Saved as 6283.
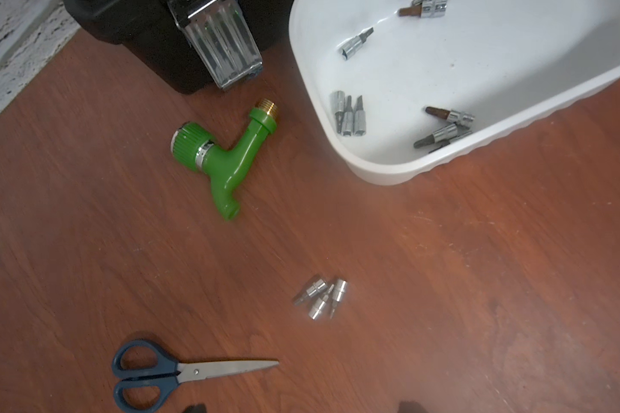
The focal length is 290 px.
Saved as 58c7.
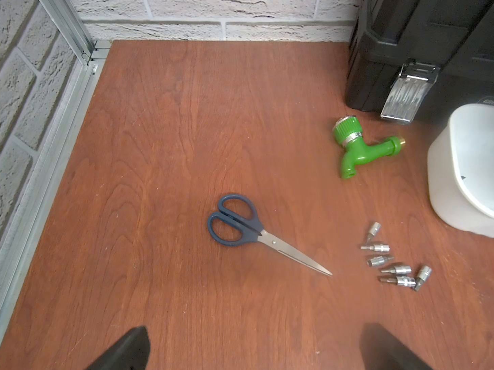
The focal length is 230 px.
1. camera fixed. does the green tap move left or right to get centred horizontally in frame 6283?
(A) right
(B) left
A
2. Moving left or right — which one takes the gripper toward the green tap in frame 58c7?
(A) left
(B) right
B
